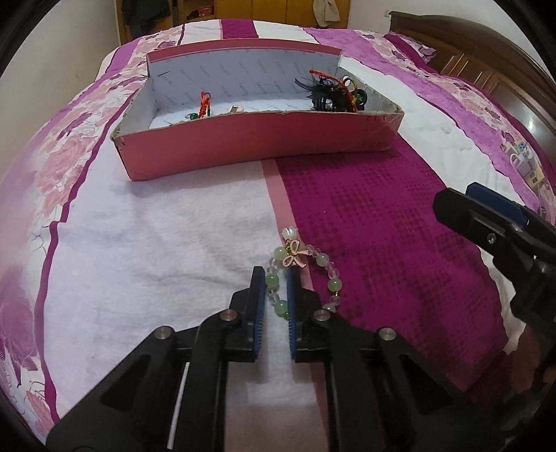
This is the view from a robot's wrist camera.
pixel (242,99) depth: 25.3 cm
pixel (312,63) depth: 24.2 cm
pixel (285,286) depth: 11.5 cm
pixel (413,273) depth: 12.0 cm
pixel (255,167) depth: 16.8 cm
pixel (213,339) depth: 6.0 cm
